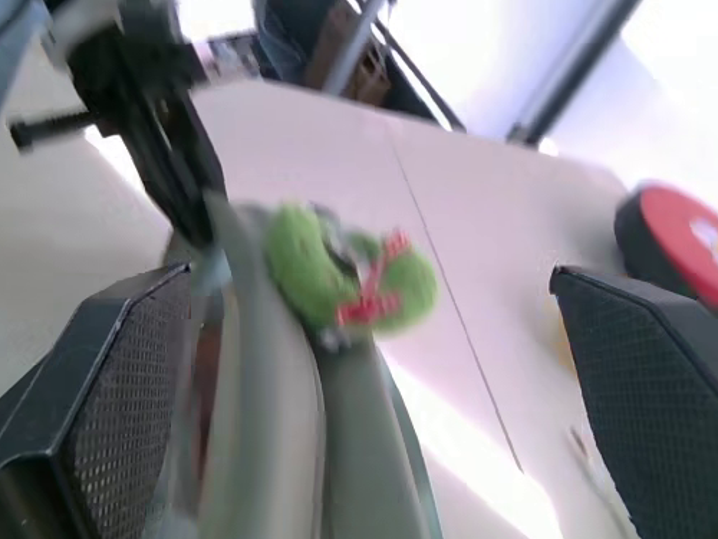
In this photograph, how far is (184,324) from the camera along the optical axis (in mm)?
96

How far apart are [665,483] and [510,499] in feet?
1.132

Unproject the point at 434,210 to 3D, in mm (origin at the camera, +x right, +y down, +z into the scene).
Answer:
(78, -62, 599)

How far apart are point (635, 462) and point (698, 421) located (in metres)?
0.015

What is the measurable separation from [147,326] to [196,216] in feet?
0.560

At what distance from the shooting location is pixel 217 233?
21.9 cm

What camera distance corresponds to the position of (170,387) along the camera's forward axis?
8.8 cm

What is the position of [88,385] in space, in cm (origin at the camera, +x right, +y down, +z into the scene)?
(-3.0, 1.3, 6.2)

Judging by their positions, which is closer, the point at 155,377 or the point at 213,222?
the point at 155,377

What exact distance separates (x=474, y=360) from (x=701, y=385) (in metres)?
0.406

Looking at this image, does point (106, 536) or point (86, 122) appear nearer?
point (106, 536)

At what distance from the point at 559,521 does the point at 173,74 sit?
0.365m

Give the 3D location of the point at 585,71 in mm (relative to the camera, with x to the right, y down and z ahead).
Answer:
(485, -427, 1234)

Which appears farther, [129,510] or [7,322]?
[7,322]

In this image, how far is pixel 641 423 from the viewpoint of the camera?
0.257ft

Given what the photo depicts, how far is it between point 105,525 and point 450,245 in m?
0.518

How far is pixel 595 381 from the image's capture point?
9.1 centimetres

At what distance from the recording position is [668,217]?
670 mm

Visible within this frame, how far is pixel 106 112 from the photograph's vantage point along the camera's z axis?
9.18 inches

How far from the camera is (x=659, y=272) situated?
2.044 ft

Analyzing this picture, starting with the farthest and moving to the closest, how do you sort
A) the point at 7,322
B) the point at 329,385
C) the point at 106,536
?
the point at 7,322 → the point at 329,385 → the point at 106,536

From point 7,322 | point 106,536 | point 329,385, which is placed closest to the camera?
point 106,536

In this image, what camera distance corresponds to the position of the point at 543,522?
0.386 metres
